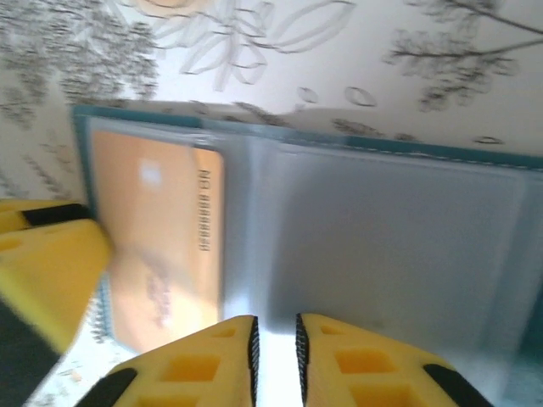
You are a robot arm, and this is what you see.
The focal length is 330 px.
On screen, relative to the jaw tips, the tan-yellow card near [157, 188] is higher.
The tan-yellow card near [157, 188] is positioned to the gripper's left.
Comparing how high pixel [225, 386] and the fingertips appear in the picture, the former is lower.
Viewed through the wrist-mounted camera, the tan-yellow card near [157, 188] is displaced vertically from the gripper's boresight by 2.9 cm up.
